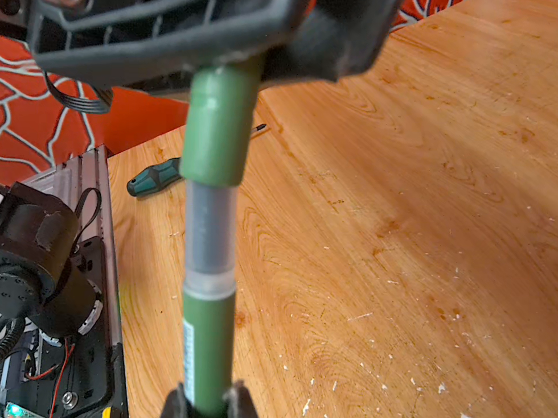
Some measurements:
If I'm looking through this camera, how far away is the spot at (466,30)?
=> The camera is 63.0 cm from the spot at (466,30).
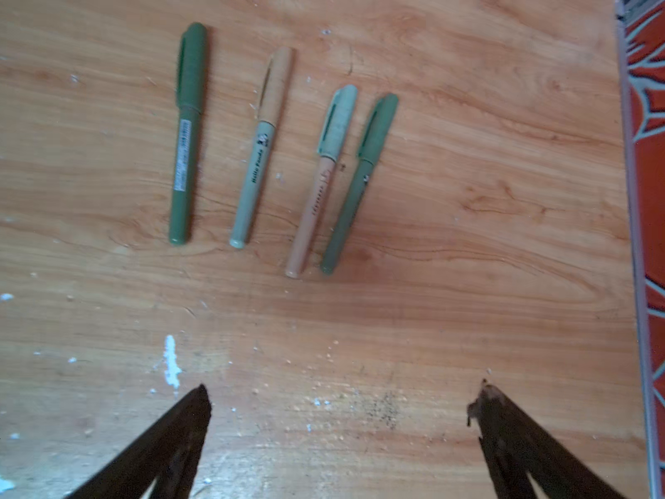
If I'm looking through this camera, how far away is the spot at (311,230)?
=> The camera is 19.4 cm from the spot at (311,230).
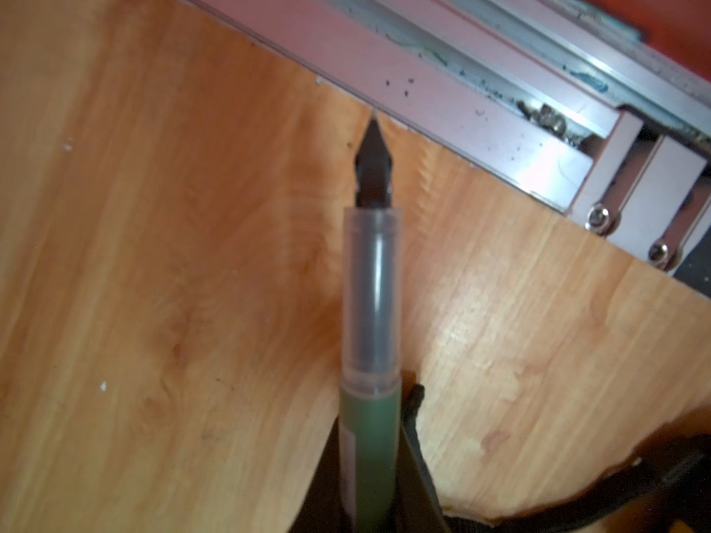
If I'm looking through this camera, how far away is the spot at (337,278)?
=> The camera is 10.5 cm from the spot at (337,278).
